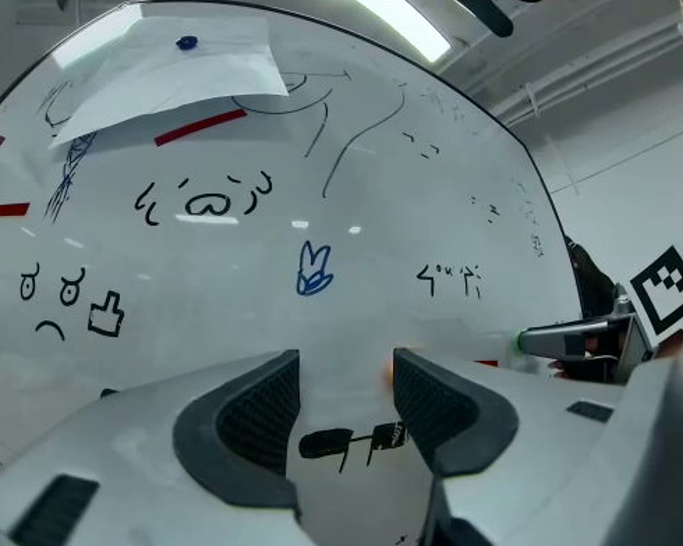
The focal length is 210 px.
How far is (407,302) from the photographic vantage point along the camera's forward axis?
0.526 feet

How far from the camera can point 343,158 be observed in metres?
0.173

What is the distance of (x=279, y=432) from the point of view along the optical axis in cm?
9.4

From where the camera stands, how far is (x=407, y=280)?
0.165 meters

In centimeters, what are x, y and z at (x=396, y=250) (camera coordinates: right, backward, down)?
(4.5, -16.8, -1.9)

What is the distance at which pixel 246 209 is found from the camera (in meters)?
0.131

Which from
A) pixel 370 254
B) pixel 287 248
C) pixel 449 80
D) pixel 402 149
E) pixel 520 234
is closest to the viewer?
pixel 287 248

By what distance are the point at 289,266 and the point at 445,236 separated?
0.509 ft

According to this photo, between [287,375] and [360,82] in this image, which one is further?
[360,82]

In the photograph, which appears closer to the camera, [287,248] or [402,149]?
[287,248]

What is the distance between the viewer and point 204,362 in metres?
0.103

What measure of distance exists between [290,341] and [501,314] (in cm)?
22.4

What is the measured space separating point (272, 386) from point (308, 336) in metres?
0.042

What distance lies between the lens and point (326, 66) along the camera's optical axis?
0.208 m

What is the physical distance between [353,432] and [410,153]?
26.8cm

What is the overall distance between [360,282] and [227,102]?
20.1 centimetres

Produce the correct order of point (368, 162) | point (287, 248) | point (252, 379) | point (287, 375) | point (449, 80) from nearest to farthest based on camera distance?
point (252, 379)
point (287, 375)
point (287, 248)
point (368, 162)
point (449, 80)

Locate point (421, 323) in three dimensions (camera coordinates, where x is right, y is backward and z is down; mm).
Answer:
(63, -160, 41)

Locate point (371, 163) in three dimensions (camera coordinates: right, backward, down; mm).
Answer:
(29, -184, -105)

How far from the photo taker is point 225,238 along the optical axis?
12.2 cm

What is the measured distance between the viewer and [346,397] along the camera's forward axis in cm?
12.7

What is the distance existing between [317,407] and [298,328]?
0.050 m

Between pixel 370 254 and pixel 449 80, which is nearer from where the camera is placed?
pixel 370 254
